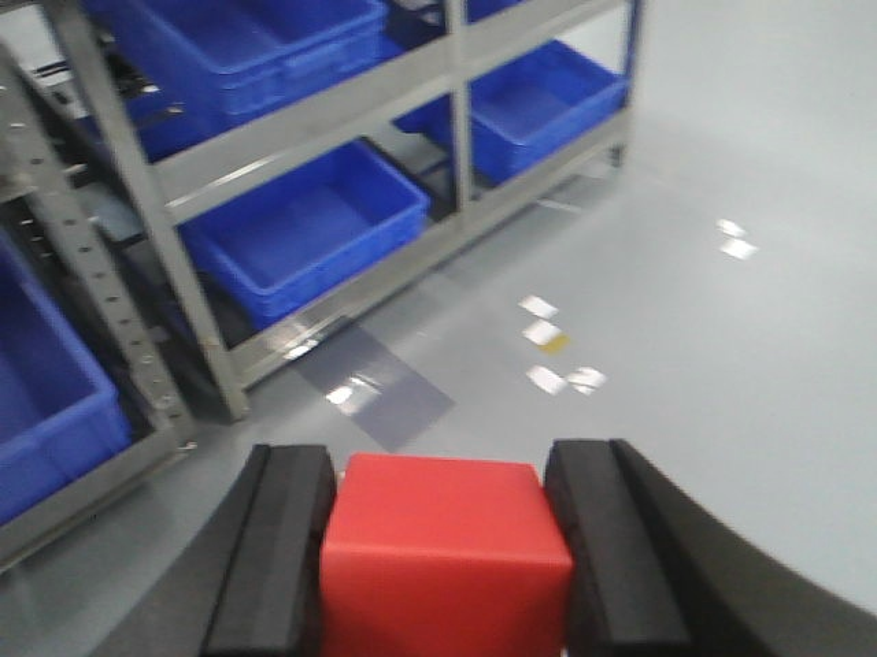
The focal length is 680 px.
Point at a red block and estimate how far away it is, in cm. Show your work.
Pixel: (446, 568)
Edges: (321, 555), (570, 555)
Apparent size = 570 - 321 = 249 px
True size ≈ 3.5 cm
Depth = focal length × true size / apparent size = 680 × 3.5 / 249 = 9.6 cm
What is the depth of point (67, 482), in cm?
107.7
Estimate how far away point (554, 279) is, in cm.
156.6
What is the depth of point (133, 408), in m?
1.213
